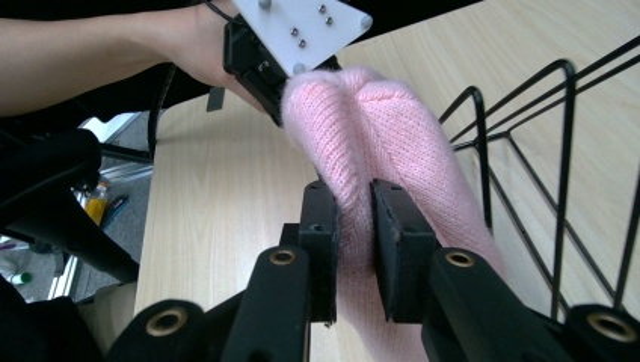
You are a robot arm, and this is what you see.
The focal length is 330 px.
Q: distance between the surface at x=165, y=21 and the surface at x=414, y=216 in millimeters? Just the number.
253
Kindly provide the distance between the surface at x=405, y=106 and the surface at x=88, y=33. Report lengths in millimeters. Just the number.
277
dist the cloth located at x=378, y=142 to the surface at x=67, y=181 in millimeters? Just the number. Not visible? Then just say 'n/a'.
414
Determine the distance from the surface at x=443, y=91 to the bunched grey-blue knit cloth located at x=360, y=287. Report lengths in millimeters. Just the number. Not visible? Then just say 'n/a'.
n/a
